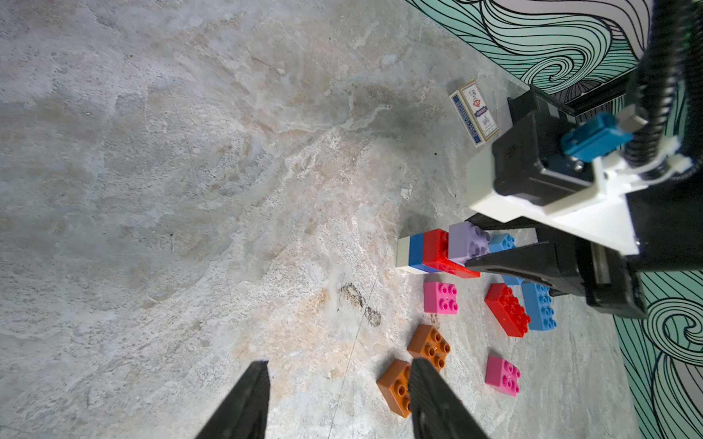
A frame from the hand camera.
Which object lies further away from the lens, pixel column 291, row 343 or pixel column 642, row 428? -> pixel column 642, row 428
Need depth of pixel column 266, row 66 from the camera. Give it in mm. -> 272mm
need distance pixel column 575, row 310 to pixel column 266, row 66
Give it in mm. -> 641mm
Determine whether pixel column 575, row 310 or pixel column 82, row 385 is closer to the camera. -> pixel column 82, row 385
